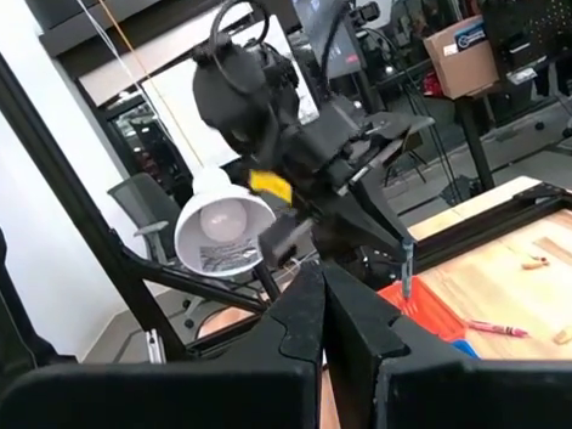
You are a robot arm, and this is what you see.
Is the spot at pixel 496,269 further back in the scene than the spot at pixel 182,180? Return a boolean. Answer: False
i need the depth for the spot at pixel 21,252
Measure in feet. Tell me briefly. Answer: Around 8.4 feet.
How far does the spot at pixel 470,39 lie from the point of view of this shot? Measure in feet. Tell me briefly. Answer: About 6.7 feet.
